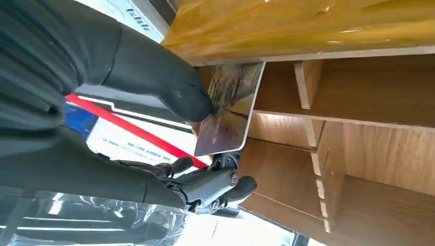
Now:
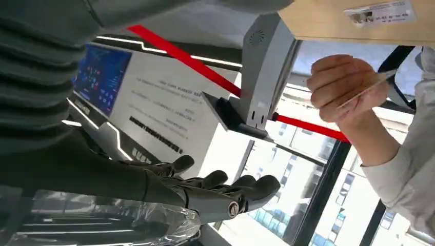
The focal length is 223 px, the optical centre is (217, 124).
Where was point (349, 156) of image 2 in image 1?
hidden
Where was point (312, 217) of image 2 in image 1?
out of view
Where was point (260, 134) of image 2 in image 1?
[230, 213]
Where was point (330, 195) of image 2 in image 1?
out of view
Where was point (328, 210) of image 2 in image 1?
out of view
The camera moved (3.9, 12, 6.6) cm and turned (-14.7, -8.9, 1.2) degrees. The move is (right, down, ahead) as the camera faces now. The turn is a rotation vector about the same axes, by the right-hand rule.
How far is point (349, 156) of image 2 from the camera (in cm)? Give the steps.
Same point in image 1: hidden, so can't triangulate
Depth ≈ 298.4 cm
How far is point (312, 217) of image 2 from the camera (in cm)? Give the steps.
Same point in image 1: out of view, so can't triangulate
Depth ≈ 304.7 cm
